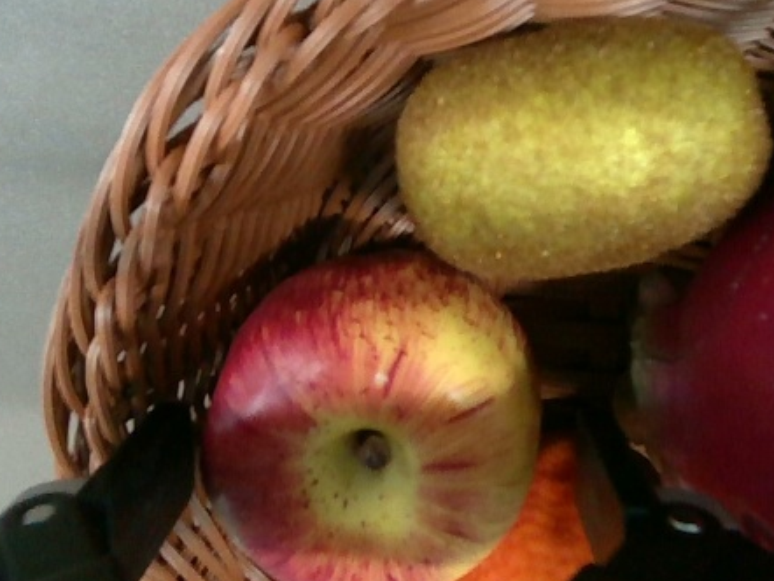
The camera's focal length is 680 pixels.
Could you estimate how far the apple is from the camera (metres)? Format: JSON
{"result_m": 0.129}
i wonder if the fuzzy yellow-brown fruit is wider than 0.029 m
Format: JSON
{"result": true}
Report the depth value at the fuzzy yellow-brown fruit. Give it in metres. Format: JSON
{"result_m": 0.107}
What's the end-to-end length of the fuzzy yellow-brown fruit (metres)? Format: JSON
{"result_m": 0.064}
